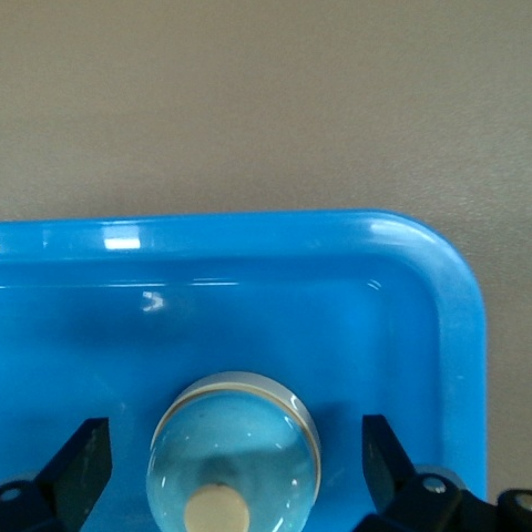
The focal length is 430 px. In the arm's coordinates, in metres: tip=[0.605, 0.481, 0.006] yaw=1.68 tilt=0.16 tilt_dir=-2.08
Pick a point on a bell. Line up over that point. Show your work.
Bell: at (234, 449)
Spot straight below the gripper: (235, 423)
Gap right in the image ≈ 0.004 m
Gap up in the image ≈ 0.004 m
Image right, in the arm's axes = (cos(yaw), sin(yaw)) = (cos(1.68), sin(1.68)) = (-0.109, 0.994)
Image up, in the arm's axes = (-sin(yaw), cos(yaw)) = (-0.994, -0.109)
Move = gap right × image right + gap up × image up = 0.004 × (-0.109, 0.994) + 0.004 × (-0.994, -0.109) = (-0.004, 0.004) m
Target = tip + move = (0.605, 0.481) + (-0.004, 0.004) = (0.601, 0.485) m
Length of the move = √((-0.004)² + 0.004²) = 0.006 m
Lined up to begin with (within 0.02 m)? 0.006 < 0.02, so yes
